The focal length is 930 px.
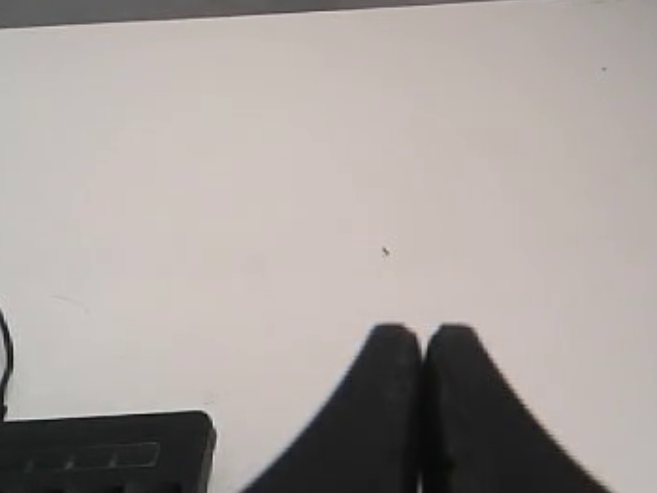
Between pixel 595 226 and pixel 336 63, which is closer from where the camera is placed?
pixel 595 226

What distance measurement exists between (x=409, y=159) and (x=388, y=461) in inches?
17.13

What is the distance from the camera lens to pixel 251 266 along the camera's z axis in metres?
0.446

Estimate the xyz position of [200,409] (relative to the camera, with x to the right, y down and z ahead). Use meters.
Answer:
(-0.049, 0.063, 0.373)

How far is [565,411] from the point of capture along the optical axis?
14.00 inches

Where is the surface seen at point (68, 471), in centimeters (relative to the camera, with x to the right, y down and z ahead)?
(-8.4, 7.3, 32.1)

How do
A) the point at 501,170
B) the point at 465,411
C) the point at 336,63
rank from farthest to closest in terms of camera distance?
the point at 336,63
the point at 501,170
the point at 465,411

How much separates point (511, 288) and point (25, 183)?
0.275 m

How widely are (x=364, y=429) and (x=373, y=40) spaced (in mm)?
579

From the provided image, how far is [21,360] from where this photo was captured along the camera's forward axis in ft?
1.337

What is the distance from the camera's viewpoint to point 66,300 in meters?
0.437

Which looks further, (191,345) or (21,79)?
(21,79)

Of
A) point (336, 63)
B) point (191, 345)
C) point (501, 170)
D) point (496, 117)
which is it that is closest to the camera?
point (191, 345)

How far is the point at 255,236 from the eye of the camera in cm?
46.5

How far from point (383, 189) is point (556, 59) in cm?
18.8

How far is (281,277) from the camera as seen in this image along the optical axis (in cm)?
43.7

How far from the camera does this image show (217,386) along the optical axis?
15.14 inches

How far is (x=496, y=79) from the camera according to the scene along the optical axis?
579mm

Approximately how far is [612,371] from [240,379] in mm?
151

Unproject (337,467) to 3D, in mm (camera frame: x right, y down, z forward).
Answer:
(1, 19, 81)

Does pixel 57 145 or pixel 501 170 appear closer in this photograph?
pixel 501 170

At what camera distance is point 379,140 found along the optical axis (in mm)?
530

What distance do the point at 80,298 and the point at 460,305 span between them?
0.567 feet
